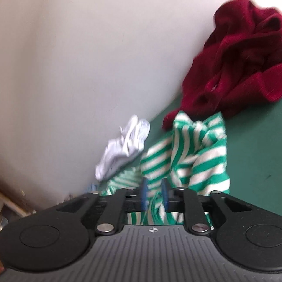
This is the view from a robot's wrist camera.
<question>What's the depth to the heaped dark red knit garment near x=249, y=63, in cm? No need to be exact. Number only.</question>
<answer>19</answer>
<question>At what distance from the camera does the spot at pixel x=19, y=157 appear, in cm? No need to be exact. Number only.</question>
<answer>89</answer>
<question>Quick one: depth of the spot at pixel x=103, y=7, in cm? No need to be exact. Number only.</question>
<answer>32</answer>
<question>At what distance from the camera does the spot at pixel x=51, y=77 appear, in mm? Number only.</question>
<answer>484</answer>
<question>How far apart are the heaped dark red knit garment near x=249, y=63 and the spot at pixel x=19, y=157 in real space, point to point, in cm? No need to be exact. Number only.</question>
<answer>126</answer>
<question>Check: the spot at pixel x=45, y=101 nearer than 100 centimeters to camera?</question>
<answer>yes</answer>
